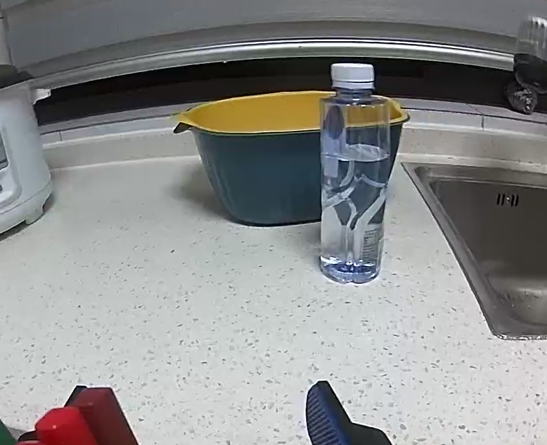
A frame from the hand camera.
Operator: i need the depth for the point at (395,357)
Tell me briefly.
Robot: Estimated at 273mm.
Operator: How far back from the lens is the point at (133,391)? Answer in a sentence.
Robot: It's about 249mm away.
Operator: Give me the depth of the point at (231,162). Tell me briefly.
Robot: Estimated at 425mm.
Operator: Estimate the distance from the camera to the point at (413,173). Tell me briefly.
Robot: Roughly 616mm.
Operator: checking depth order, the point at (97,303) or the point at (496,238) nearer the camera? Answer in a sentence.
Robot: The point at (97,303) is nearer.
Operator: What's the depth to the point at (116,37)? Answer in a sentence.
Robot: It's roughly 689mm from the lens.
